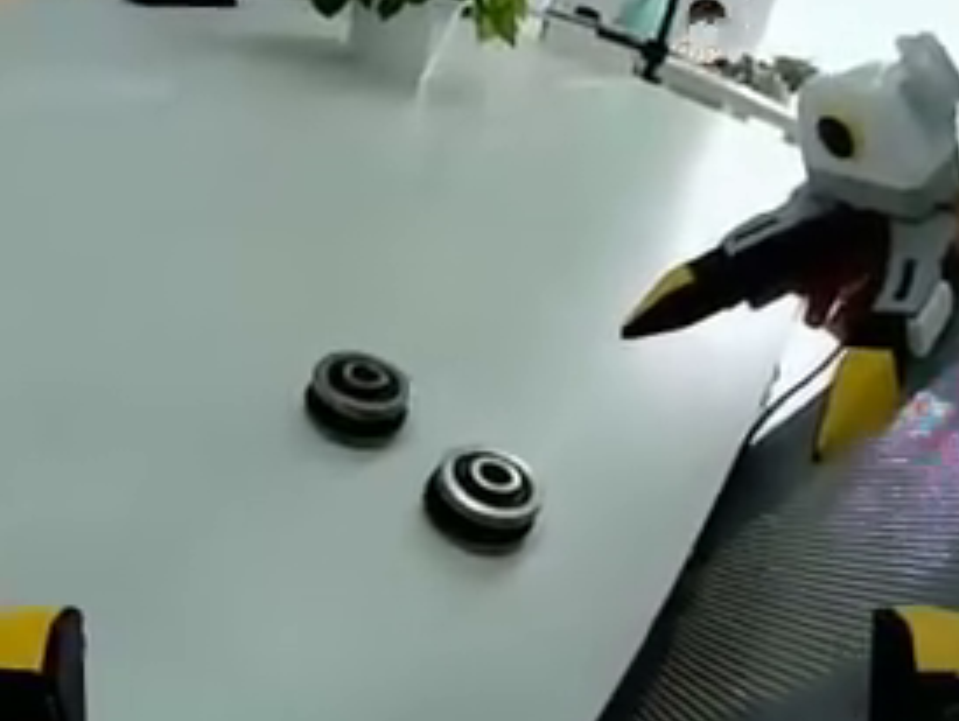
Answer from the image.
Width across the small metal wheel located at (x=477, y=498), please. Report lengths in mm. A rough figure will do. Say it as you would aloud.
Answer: Forty-one millimetres
